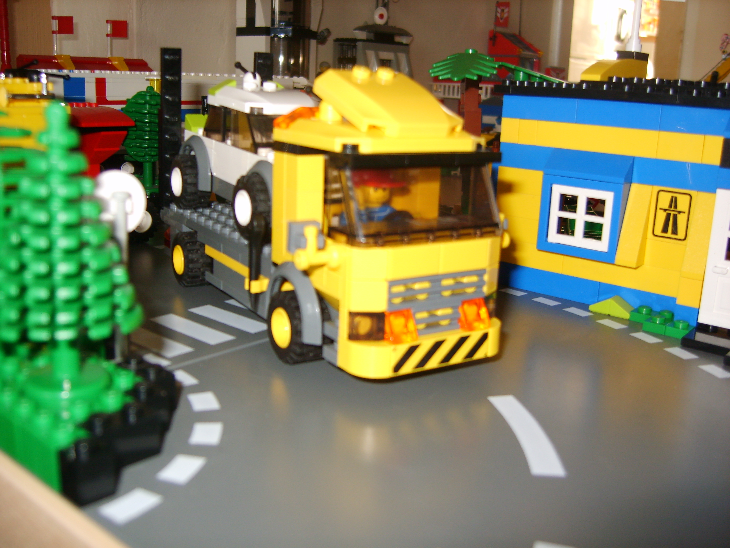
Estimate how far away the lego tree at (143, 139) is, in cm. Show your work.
Edge pixels: (151, 86), (147, 192)
Physical span ≈ 5.8 cm
Apparent span = sqrt((151 - 147)^2 + (192 - 86)^2) = 106 px
Focal length ≈ 740 px
Depth = focal length * physical span / apparent span = 740 * 5.8 / 106 = 40.5 cm
